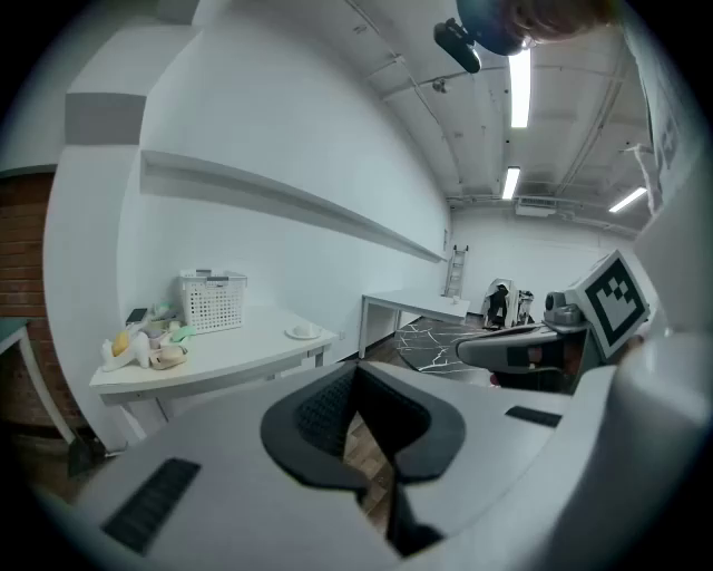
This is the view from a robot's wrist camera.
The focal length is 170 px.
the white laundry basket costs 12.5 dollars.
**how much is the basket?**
12.5 dollars

**Work out how far the plate at x=301, y=332 is from the camera's viewpoint.**
0.63 meters

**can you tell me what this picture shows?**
it's a wide fisheye view of a white-walled room with white tables, a white basket next to a pile of soft-looking items, and a black and white marker on some equipment to the right.

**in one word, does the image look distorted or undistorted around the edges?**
distorted

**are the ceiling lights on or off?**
the ceiling lights are on.

